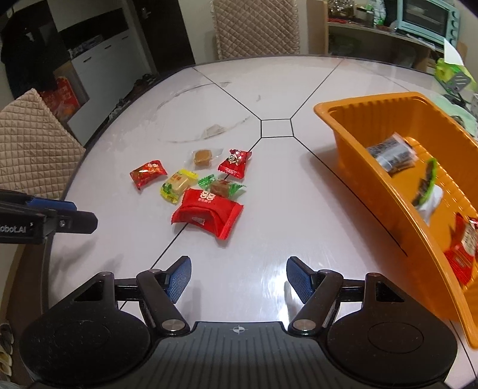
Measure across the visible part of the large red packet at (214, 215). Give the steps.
Actual size ~ 5.7 cm
Opposite edges: (180, 204), (235, 223)
Size in pixels = sqrt((235 - 180)**2 + (223 - 204)**2) = 58 px
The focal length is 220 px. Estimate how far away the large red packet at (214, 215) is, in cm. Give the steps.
Distance = focal length * actual size / size in pixels = 220 * 5.7 / 58 = 21.6 cm
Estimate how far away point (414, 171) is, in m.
0.221
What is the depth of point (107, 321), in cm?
5.2
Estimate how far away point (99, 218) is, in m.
0.262
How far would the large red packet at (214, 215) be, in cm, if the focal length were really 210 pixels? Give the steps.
Distance = focal length * actual size / size in pixels = 210 * 5.7 / 58 = 20.6 cm
